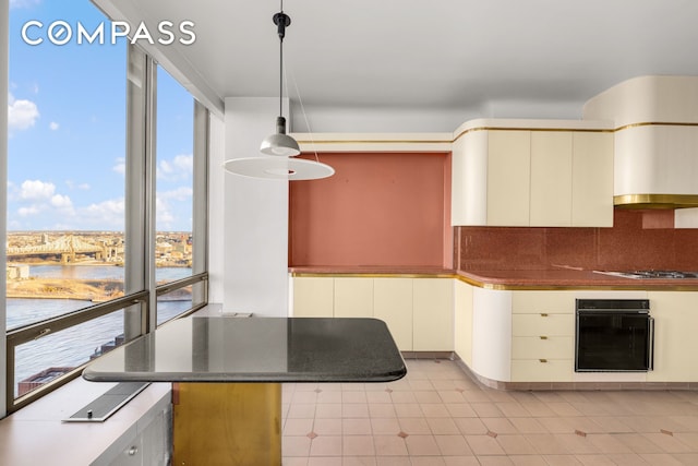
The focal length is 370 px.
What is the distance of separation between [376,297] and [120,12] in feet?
9.70

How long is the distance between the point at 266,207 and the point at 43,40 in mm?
2165

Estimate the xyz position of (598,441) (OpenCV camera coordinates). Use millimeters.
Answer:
(1586, 1325, 2354)

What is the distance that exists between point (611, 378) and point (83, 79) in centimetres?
437

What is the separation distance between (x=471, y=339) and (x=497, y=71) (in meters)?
2.37

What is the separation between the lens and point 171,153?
346cm

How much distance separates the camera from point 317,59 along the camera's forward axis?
300 centimetres

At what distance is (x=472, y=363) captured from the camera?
3.27m

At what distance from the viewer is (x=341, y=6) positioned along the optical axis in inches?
90.3

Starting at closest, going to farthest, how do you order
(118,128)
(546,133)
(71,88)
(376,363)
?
(376,363), (71,88), (118,128), (546,133)

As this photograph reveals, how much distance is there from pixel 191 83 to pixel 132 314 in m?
1.94

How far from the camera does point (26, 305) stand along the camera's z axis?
1.81 meters

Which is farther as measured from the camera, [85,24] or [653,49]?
[653,49]

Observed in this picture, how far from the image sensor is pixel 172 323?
195cm

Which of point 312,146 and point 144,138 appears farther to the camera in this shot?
point 312,146

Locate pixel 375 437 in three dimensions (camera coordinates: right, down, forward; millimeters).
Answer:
(173, 1317, 2389)

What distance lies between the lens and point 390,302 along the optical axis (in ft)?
12.1

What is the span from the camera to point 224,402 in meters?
1.89

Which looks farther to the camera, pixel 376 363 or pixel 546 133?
pixel 546 133

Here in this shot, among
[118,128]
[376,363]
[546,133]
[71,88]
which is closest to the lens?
[376,363]

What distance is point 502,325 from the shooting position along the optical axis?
10.0ft

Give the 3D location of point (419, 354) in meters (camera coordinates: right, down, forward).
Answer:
(0.72, 1.24, 3.79)

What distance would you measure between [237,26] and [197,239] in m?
2.33
